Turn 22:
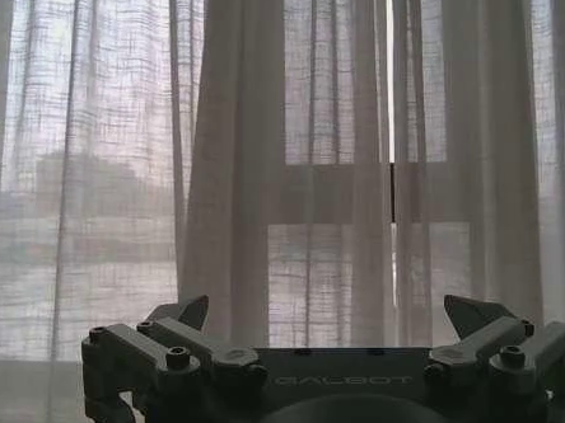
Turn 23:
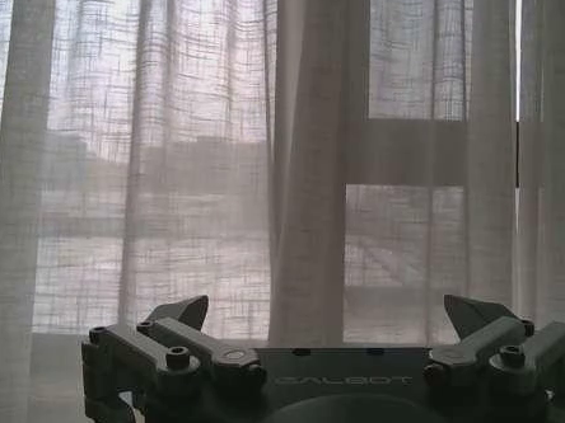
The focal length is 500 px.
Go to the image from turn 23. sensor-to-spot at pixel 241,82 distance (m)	5.71
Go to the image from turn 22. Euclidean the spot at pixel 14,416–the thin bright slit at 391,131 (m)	5.53
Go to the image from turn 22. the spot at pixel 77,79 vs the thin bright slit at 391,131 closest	thin bright slit at 391,131
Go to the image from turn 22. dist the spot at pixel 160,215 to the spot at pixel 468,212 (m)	3.74
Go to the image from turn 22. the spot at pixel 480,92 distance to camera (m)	5.27
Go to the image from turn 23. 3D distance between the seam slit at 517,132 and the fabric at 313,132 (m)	2.04
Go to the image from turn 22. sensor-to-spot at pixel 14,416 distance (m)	6.12
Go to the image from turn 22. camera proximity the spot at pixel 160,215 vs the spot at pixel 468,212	spot at pixel 468,212
